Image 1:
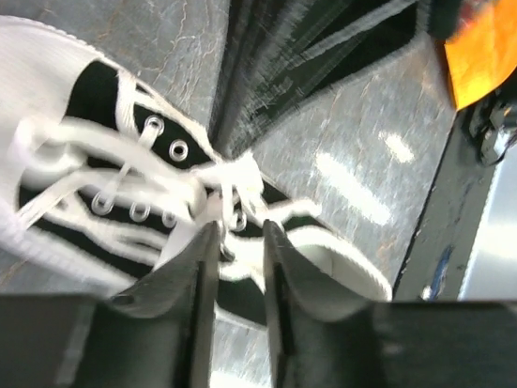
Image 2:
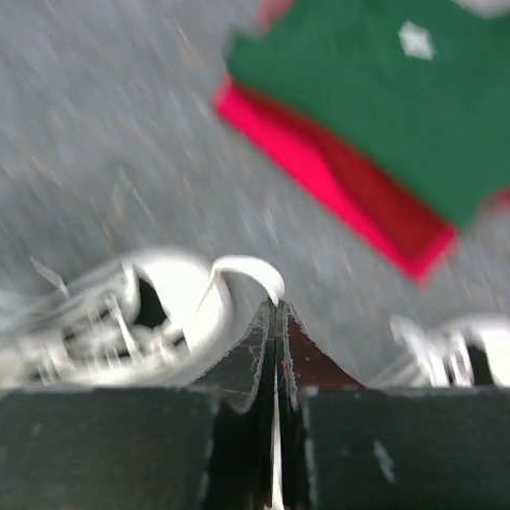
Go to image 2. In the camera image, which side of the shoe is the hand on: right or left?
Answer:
Left
